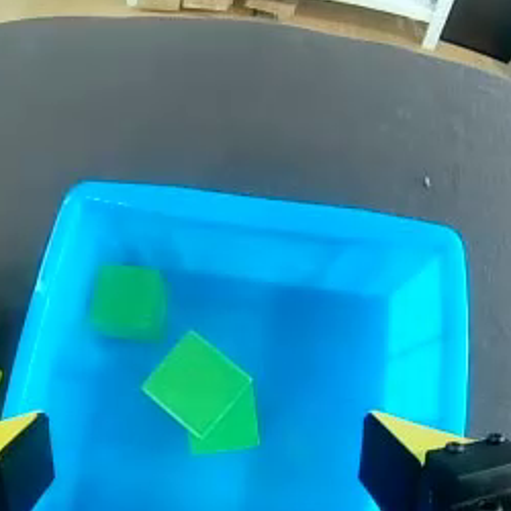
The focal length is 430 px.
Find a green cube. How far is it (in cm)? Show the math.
Position in the image: (197, 385)
Opposite edges: (184, 427), (240, 370)
Apparent size = √((240 - 184)² + (427 - 370)²) = 80 px
Physical size ≈ 2.8 cm
Depth = focal length · physical size / apparent size = 430 · 2.8 / 80 = 15.1 cm
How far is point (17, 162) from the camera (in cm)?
27.2
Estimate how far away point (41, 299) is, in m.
0.159
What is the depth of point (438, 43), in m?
1.242
